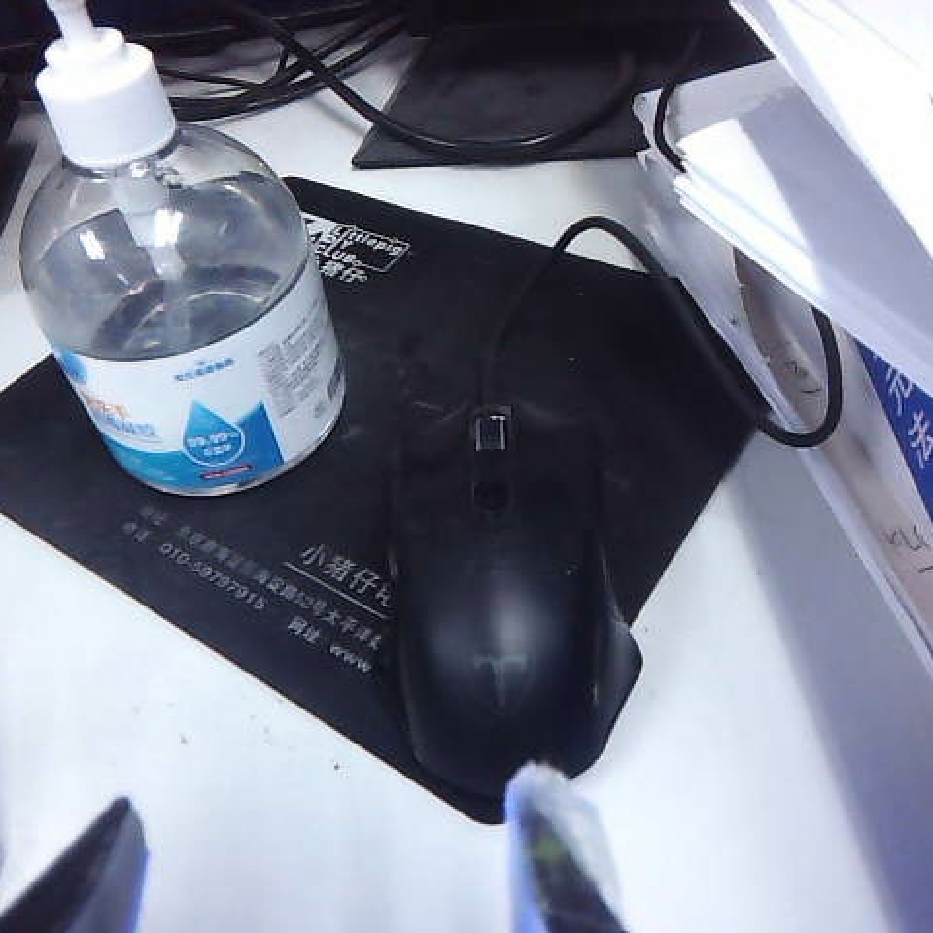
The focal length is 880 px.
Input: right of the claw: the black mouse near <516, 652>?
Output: yes
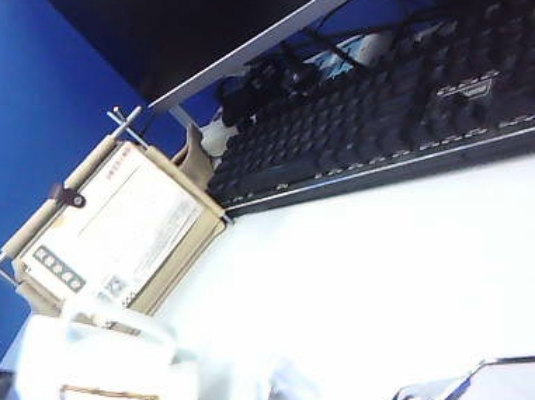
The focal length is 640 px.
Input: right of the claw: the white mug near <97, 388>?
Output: no
